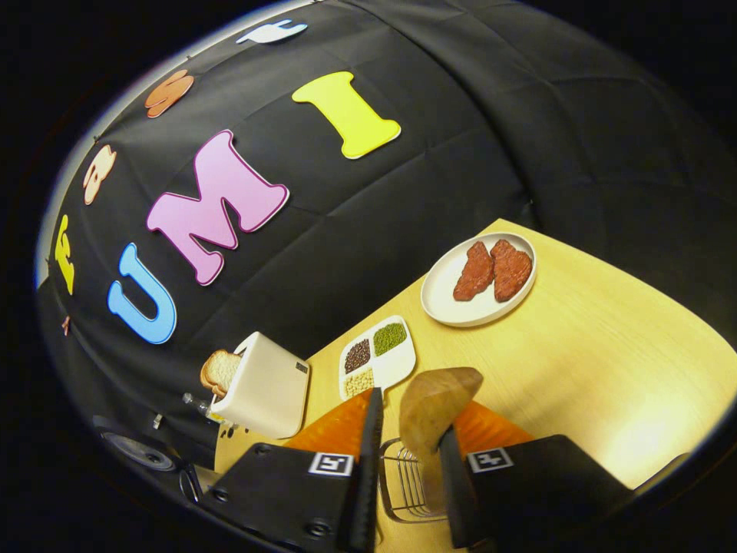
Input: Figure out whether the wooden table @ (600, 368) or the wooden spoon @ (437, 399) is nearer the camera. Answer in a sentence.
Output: The wooden spoon is closer.
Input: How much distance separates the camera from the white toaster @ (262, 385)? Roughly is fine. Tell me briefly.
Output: Roughly 383mm.
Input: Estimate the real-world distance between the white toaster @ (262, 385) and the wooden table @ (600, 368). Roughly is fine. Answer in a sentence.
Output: The distance is about 504mm.
